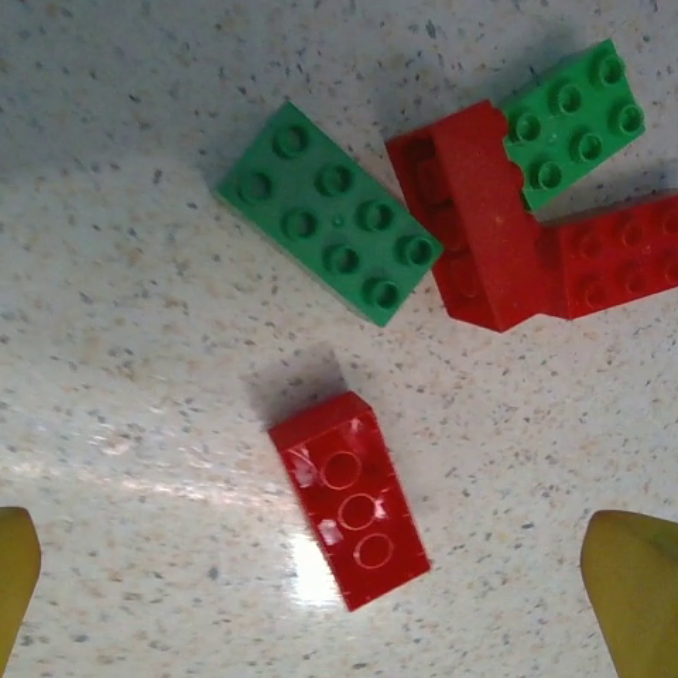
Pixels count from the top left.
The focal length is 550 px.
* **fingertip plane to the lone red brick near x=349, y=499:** 63 mm.
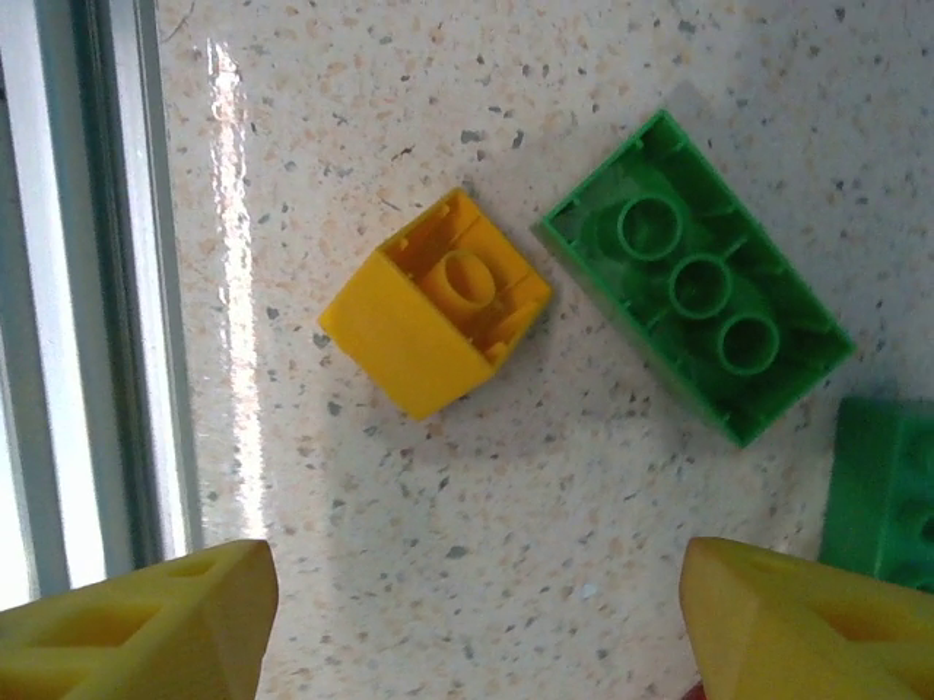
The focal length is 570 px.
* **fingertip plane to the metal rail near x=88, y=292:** 57 mm.
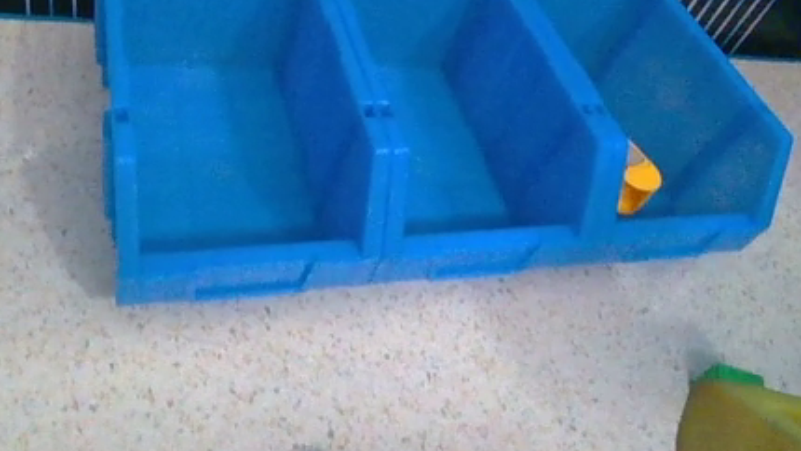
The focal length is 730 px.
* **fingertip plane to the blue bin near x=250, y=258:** 268 mm.
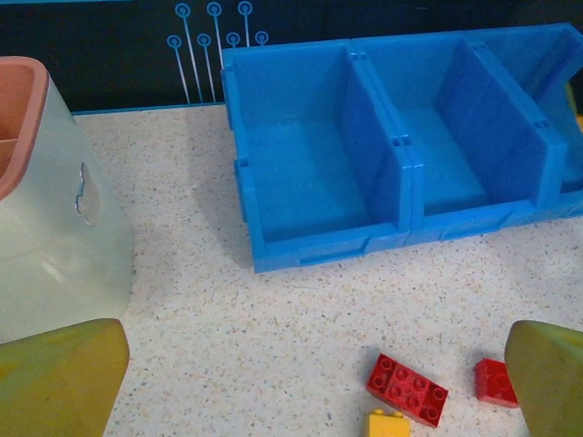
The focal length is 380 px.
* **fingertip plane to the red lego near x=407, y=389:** 147 mm.
